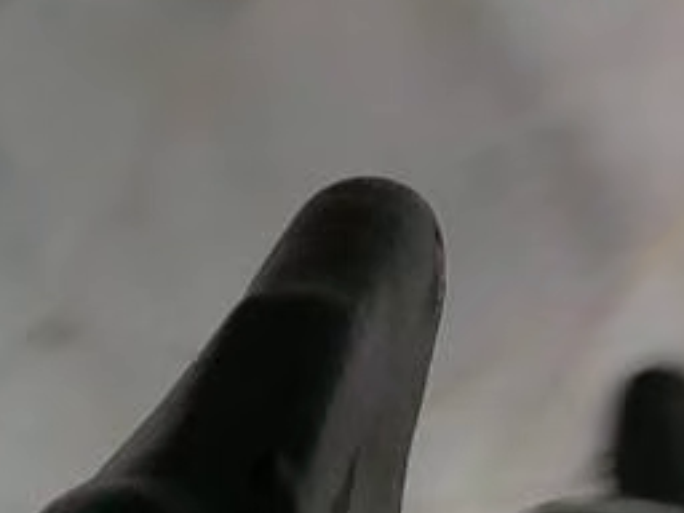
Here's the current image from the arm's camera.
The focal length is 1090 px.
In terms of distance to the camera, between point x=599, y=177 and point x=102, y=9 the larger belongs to point x=102, y=9.
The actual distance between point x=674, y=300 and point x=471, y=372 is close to 135 millimetres.
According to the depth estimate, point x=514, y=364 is 659 millimetres from the camera.
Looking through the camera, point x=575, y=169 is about 638 millimetres away.
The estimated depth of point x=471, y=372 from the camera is 673 millimetres.
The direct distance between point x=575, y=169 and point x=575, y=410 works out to 144 millimetres.
